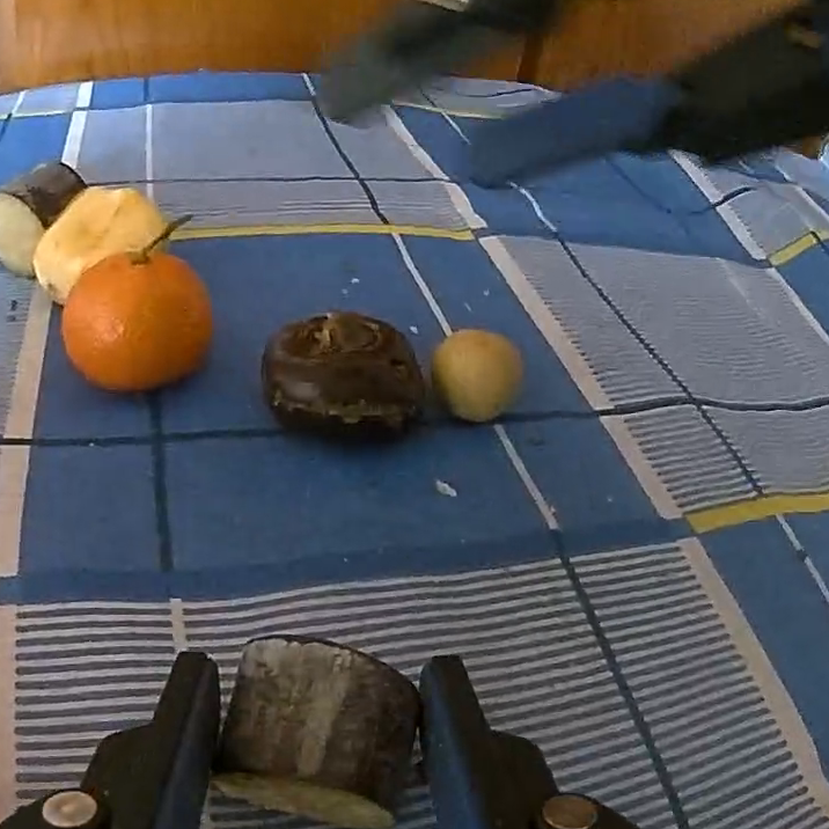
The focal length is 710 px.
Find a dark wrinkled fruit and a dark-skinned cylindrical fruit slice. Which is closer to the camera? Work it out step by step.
Dark wrinkled fruit: pixel (336, 374), depth ≈ 17.6 cm
Dark-skinned cylindrical fruit slice: pixel (317, 740), depth ≈ 10.1 cm
Compare the depths: 10.1 < 17.6
Answer: dark-skinned cylindrical fruit slice
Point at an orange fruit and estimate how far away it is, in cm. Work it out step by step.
Location: (137, 310)
Edge pixels: (63, 341), (205, 291)
Apparent size = √((205 − 63)² + (341 − 291)²) = 151 px
True size ≈ 4.1 cm
Depth = focal length × true size / apparent size = 710 × 4.1 / 151 = 19.3 cm
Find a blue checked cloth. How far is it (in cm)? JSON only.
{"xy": [780, 557], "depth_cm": 17.5}
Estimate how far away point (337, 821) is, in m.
0.114
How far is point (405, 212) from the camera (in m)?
0.285
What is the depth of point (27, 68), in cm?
39.0
